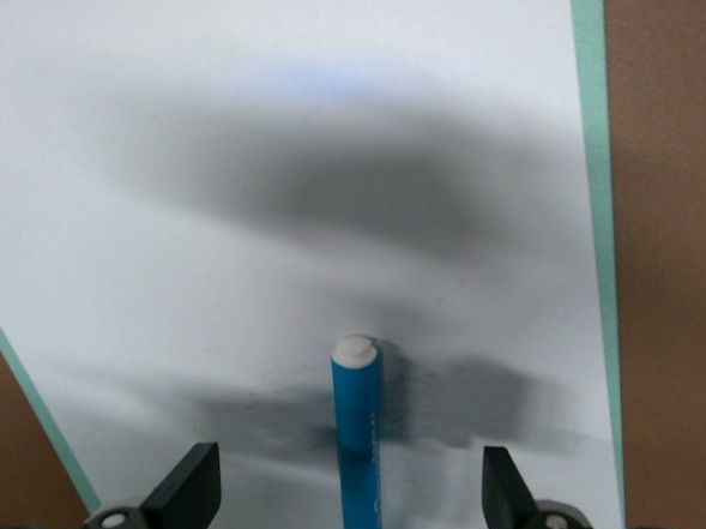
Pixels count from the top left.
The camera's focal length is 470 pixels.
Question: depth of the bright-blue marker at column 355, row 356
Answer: It's about 6.1 inches away.

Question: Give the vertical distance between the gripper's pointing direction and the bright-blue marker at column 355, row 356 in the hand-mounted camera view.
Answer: 1.5 inches up.

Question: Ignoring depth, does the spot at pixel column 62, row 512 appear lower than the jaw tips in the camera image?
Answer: Yes.

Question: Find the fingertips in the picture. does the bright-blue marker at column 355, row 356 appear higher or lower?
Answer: In the picture, the bright-blue marker at column 355, row 356 appears higher than the fingertips.

